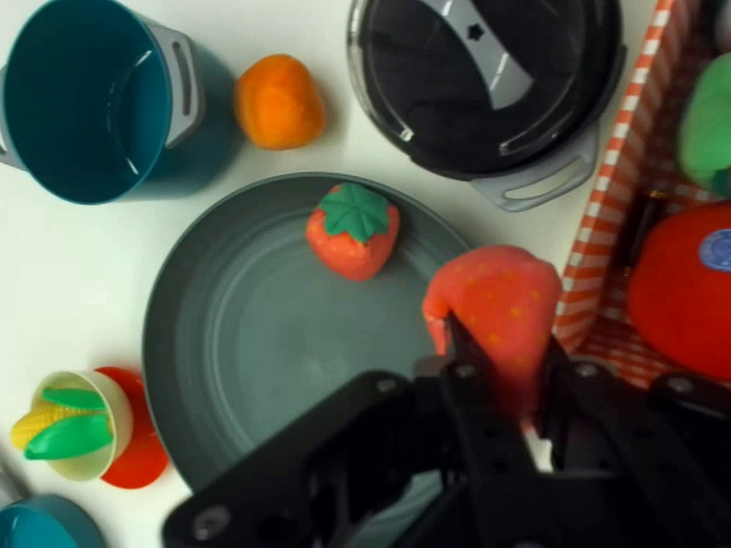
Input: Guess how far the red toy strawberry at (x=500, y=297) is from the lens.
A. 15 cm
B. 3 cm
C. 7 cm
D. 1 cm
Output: A
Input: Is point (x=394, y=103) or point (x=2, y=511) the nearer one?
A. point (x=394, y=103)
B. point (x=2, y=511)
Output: A
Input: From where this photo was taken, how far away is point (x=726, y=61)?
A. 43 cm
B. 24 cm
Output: B
